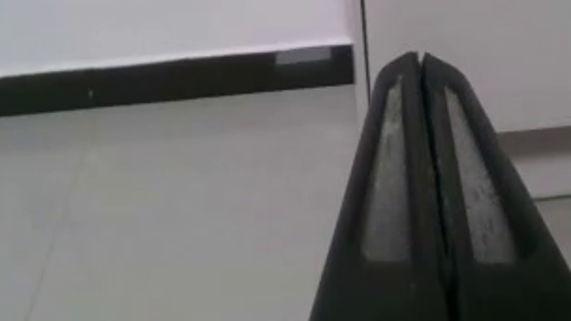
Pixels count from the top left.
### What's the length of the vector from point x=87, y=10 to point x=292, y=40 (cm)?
24.0

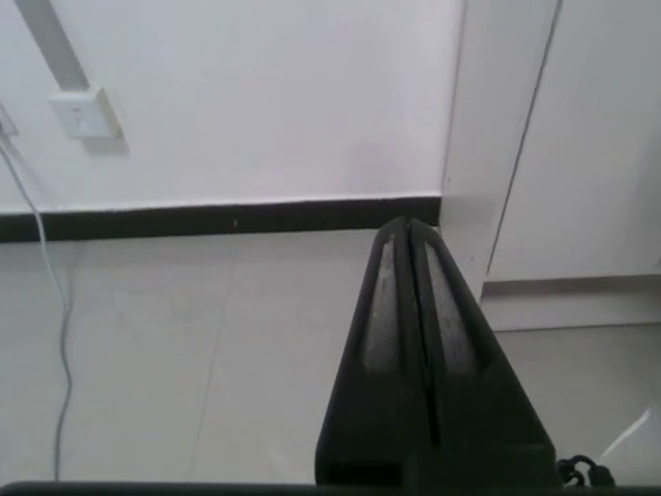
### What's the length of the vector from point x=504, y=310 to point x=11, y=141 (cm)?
72.8

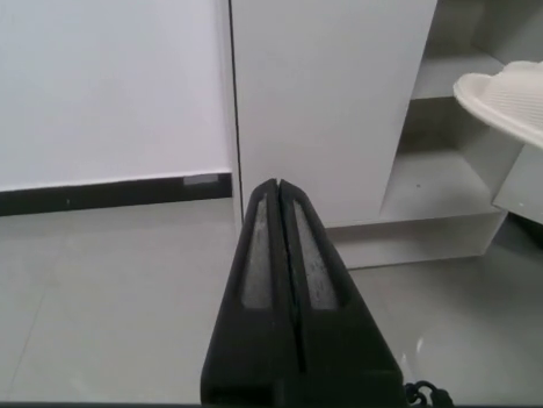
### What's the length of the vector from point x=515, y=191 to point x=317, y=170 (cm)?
31.4

